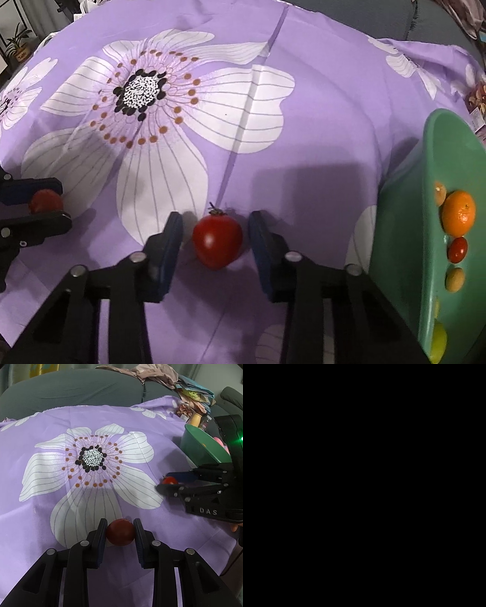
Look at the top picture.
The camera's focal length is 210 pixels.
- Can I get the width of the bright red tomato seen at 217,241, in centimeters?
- 2.9 cm
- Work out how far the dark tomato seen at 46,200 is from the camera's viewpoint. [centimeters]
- 10.0 cm
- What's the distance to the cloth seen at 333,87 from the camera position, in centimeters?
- 14.3 cm
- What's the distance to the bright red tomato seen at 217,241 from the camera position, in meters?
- 0.100 m
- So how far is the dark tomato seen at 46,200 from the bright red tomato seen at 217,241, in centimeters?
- 11.3 cm
